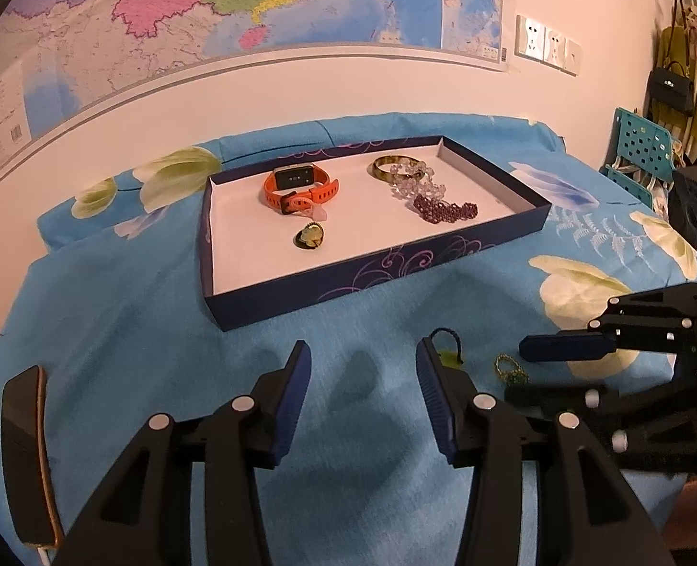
Between the surface at <226, 36> and the surface at <297, 312>, which is at greater depth? Reply in plain English.
=> Looks like the surface at <226, 36>.
Determine whether the surface at <330, 249> or the surface at <394, 146> is closer to the camera. Reply in plain English.
=> The surface at <330, 249> is in front.
When you look at this photo, can you tell me which of the two, the surface at <311, 300> or the surface at <352, 20>, is positioned farther away from the camera that took it? Reply in plain English.
=> My answer is the surface at <352, 20>.
How far off is the surface at <280, 419> from whoever took this picture? [inches] Reply in plain English.
=> It's 3.1 inches away.
How far does the surface at <394, 146> sit from the surface at <226, 36>? [inches] Reply in plain English.
=> Approximately 10.3 inches.
